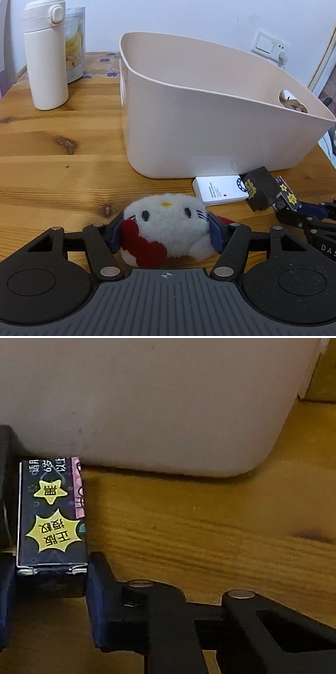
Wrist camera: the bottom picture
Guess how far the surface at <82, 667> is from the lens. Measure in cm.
Around 14.9 cm.

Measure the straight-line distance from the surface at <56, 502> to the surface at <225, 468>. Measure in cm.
Around 8.3 cm.

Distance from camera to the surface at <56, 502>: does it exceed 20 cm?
Nope.

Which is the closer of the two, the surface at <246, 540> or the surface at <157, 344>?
The surface at <157, 344>.

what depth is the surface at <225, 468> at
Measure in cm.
Around 19.9 cm.

